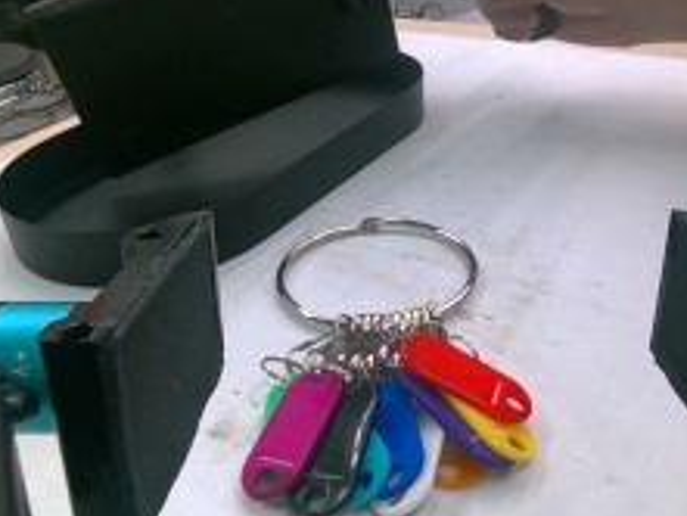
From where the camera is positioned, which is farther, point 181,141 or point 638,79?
point 638,79

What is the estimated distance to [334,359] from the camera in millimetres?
237

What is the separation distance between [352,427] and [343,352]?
0.039 meters

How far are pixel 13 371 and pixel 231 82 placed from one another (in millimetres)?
332

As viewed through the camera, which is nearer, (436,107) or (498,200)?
(498,200)

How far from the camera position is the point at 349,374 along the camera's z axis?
0.224 meters

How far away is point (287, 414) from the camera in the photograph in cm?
21.5

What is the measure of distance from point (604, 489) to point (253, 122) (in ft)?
1.155

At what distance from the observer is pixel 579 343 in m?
0.252

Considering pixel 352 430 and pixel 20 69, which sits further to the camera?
pixel 20 69

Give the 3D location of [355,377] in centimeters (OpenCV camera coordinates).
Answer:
(0.4, 3.9, 22.3)

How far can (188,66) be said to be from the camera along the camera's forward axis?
373mm

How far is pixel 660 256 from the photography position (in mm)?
297

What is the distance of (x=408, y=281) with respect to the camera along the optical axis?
294 mm

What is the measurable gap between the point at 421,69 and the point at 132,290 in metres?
0.402

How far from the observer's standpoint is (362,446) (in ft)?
0.657

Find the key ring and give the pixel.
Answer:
(380, 355)

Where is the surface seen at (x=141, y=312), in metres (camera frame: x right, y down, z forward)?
(-0.023, 0.006, 0.080)
